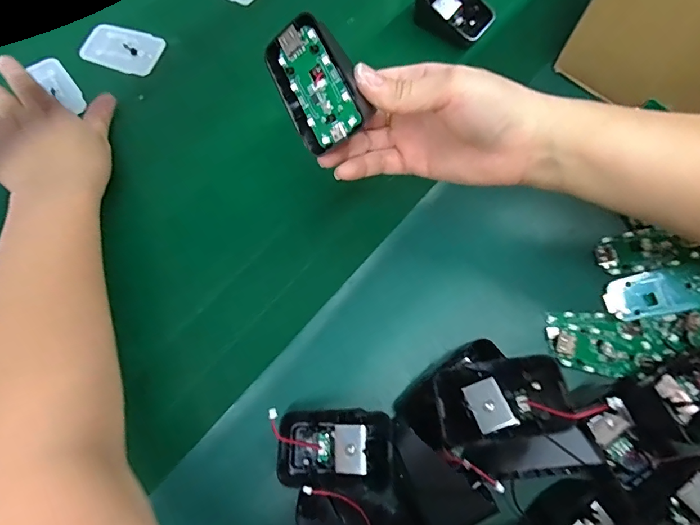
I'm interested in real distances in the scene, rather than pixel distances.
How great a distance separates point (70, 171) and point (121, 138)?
8.4 cm

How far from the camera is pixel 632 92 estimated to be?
0.357 metres

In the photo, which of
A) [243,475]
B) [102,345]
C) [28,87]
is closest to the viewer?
[102,345]

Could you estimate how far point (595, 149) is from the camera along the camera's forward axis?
243mm

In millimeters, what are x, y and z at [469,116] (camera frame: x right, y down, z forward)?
(64, -79, 244)

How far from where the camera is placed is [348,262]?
1.402 ft

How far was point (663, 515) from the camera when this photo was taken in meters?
0.274

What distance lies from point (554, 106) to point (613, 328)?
16.6 centimetres

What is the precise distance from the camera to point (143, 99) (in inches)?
15.46

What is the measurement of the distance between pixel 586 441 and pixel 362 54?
136.5 cm

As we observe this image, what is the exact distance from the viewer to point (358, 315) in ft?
1.048

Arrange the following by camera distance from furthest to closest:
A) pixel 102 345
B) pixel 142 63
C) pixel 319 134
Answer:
pixel 142 63 → pixel 319 134 → pixel 102 345

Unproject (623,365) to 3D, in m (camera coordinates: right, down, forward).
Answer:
(0.187, 0.070, 0.308)

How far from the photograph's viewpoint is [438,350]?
314 mm

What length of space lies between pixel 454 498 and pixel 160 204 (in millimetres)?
305

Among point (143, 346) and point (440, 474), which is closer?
point (440, 474)

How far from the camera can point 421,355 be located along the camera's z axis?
31.3 centimetres

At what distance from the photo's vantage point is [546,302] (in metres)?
0.328

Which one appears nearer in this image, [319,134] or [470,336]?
[319,134]

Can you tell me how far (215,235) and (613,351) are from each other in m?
0.318

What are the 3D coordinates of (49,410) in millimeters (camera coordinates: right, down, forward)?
(-126, 62, 189)

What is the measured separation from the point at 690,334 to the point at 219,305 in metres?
0.342

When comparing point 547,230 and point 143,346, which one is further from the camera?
point 547,230
